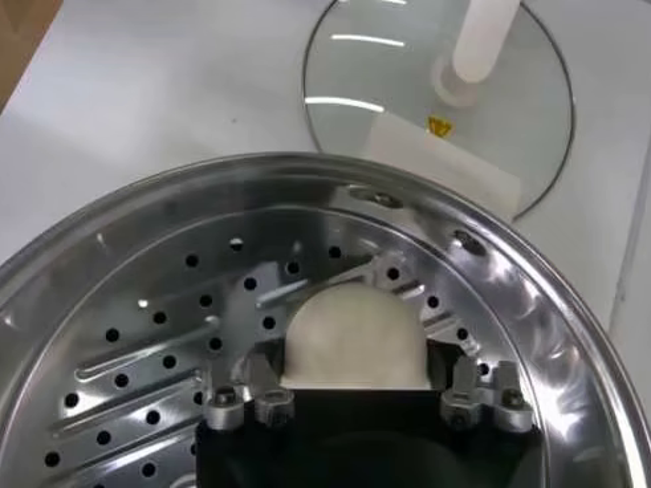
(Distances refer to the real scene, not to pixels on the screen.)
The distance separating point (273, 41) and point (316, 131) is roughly 4.0 inches.
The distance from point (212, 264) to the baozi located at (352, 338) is 3.3 inches.
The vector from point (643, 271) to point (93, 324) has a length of 19.0 inches.
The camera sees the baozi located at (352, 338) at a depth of 8.9 inches.
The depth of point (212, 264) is 9.2 inches.
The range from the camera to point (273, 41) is 16.7 inches.
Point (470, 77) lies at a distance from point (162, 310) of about 12.0 inches.
